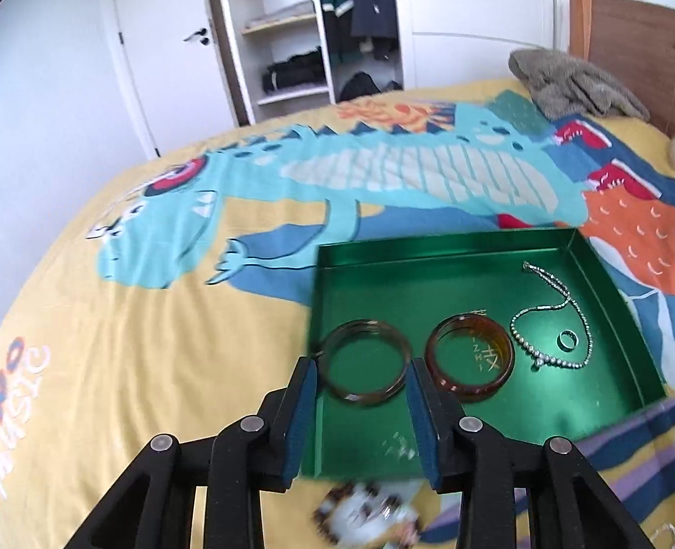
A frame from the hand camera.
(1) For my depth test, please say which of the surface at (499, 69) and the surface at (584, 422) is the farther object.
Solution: the surface at (499, 69)
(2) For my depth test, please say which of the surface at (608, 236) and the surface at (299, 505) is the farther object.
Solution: the surface at (608, 236)
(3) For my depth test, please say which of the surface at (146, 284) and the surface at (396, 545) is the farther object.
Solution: the surface at (146, 284)
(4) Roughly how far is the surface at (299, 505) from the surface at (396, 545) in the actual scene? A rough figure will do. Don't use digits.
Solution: seven centimetres
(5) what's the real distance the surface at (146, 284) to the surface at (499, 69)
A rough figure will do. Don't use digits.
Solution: one hundred forty-eight centimetres
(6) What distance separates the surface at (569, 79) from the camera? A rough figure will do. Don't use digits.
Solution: forty-two centimetres
